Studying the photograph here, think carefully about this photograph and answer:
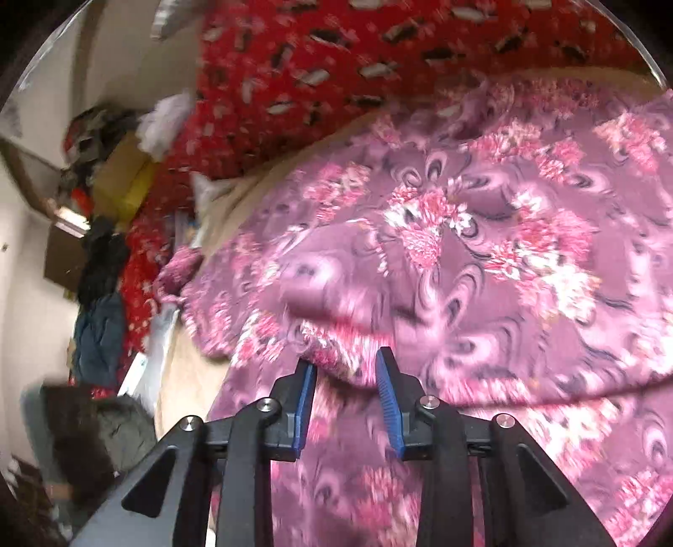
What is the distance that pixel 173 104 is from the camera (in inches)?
12.66

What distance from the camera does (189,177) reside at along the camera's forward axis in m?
0.439

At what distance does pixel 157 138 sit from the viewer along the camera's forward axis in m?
0.354

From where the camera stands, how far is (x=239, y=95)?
0.256 m

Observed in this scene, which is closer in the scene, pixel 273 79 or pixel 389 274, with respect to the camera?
pixel 389 274

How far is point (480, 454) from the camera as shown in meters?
0.061

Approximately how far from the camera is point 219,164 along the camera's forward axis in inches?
15.47

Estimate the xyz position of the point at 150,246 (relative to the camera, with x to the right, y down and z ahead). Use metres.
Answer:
(-0.554, -0.119, 0.600)

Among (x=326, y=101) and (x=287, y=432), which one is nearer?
(x=287, y=432)

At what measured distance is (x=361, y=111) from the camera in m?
0.259

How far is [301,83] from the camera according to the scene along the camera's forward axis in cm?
23.4

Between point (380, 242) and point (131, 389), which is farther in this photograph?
point (131, 389)

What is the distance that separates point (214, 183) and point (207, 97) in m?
0.189

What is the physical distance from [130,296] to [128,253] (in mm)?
127

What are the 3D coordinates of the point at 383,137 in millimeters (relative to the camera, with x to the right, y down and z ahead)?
(43, -151, 227)

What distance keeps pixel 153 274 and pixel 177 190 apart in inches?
10.65

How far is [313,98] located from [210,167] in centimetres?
26.0
